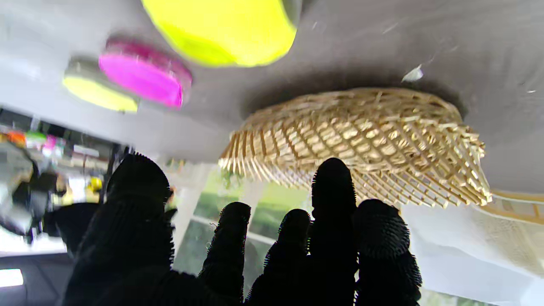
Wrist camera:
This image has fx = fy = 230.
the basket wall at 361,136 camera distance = 17.4 cm
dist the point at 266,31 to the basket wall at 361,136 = 9.9 cm
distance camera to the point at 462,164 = 16.4 cm
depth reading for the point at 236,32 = 14.0 cm
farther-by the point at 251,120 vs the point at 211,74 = 3.7 cm
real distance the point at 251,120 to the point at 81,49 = 19.9 cm
